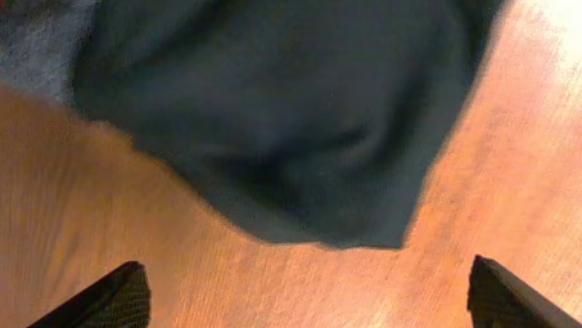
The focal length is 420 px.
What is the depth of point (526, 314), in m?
0.070
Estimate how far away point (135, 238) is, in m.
0.246
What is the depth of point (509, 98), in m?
0.195
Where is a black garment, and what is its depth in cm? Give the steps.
Pixel: (280, 54)
Opposite edges: (75, 74), (474, 74)
Size in the image = 474 - 75 = 399 px
True size ≈ 16.6 cm
Depth = focal length × true size / size in the image = 420 × 16.6 / 399 = 17.5 cm
